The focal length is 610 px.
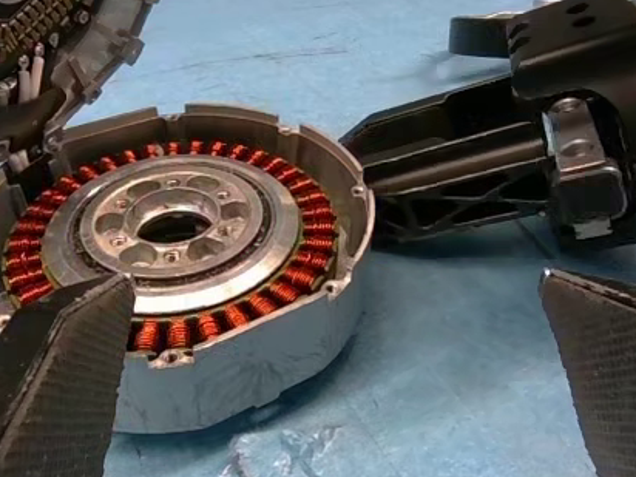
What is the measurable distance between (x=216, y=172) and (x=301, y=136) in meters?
0.025

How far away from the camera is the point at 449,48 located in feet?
0.952

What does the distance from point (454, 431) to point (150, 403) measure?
2.81 inches

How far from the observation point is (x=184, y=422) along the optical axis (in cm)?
13.1

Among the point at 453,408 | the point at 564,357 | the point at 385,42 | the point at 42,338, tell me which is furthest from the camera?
the point at 385,42

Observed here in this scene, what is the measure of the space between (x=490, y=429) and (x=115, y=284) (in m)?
0.097

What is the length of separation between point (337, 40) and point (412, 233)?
0.178 meters

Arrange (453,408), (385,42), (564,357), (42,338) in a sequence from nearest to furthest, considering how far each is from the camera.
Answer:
(42,338) < (564,357) < (453,408) < (385,42)

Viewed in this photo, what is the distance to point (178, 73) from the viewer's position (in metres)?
0.292

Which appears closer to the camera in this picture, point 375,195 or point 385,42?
point 375,195

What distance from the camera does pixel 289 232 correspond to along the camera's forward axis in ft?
0.499

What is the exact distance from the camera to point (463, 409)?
0.495 ft

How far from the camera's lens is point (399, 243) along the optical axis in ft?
0.628

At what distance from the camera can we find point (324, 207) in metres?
0.159

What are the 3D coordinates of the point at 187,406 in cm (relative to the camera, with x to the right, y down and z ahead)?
(-2.8, 3.6, 12.8)

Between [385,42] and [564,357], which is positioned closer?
[564,357]

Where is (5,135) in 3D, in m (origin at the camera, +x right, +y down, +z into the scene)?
(-0.078, -0.026, 0.146)

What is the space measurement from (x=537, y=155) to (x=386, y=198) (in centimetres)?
4.1

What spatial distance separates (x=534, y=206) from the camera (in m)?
0.168

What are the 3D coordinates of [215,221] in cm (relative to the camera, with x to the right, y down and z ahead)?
(-2.7, -0.4, 15.5)

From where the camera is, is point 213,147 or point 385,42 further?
point 385,42

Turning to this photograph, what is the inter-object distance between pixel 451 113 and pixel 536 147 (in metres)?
0.038

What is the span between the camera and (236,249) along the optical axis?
148 mm
